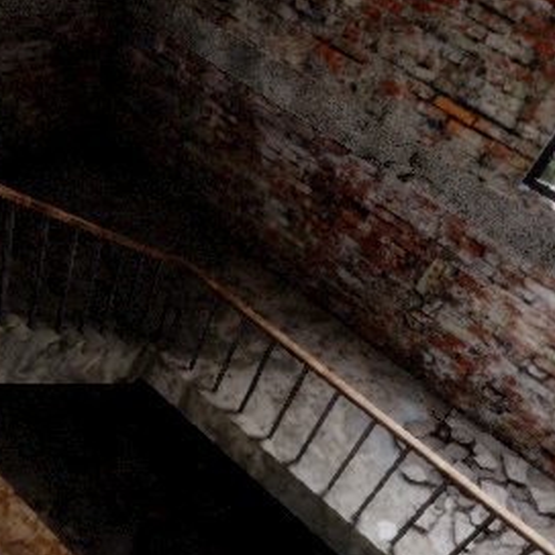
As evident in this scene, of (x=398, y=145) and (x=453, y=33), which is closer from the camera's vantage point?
(x=453, y=33)

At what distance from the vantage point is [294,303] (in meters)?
5.70

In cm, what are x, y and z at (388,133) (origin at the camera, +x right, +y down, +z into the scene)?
(79, -105, 483)

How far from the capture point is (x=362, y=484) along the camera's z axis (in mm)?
4461

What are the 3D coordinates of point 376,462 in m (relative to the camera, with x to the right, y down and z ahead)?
(0.68, 1.30, 4.65)

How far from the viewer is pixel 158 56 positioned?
5.77 metres

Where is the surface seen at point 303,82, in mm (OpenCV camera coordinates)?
(179, -1507, 5070)

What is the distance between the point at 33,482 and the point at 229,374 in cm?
219

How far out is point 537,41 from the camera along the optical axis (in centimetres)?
410

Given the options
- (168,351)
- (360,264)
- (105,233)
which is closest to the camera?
(105,233)

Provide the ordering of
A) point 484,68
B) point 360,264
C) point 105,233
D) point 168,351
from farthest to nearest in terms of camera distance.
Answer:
point 360,264 → point 168,351 → point 484,68 → point 105,233

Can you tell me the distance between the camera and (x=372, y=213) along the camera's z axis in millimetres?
5146

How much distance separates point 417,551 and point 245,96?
11.9 feet

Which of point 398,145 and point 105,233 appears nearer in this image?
point 105,233

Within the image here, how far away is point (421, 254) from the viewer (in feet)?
16.5

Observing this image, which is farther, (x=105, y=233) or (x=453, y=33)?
(x=453, y=33)

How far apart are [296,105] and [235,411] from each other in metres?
2.41

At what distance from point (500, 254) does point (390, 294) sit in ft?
3.12

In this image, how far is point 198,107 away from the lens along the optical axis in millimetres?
5716

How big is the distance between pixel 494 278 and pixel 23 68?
407 cm

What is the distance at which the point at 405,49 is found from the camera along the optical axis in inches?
179

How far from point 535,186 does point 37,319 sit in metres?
3.32

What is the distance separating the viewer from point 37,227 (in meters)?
5.30
